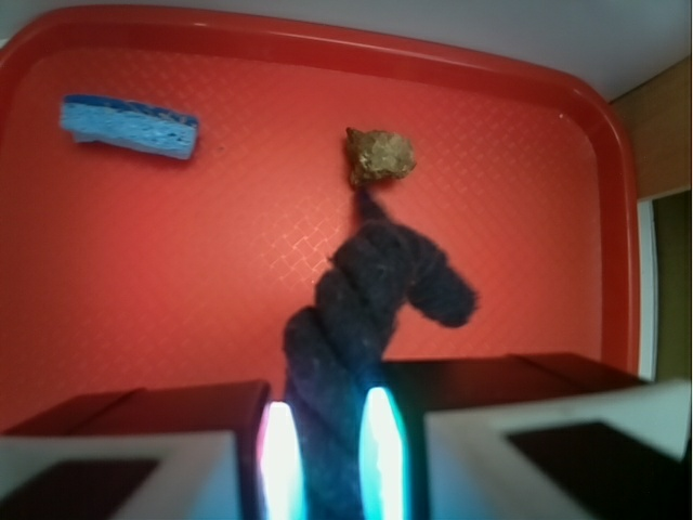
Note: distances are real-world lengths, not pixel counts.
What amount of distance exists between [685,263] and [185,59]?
35.4 centimetres

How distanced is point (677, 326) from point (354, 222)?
243mm

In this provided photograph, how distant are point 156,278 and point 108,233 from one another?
36mm

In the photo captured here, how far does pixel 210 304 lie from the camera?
7.75 inches

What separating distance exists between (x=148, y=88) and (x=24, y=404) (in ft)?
0.623

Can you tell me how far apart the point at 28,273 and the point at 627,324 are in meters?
0.358

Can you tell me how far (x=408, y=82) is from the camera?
22.3cm

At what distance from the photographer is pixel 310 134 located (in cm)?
21.1

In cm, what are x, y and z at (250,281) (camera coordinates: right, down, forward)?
(-4.4, 0.9, 20.1)

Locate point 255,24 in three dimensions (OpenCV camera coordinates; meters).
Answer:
(-0.043, -0.140, 0.200)

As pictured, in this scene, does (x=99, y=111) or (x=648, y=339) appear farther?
(x=648, y=339)

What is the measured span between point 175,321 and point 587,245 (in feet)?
0.881

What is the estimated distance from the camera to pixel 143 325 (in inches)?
7.51

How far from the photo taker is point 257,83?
0.208 meters

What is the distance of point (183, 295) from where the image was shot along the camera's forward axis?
0.195 m

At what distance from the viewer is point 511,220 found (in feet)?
0.750

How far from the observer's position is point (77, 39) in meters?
0.190

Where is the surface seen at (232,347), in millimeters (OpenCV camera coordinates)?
(-54, 45, 197)

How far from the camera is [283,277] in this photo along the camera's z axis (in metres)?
0.204
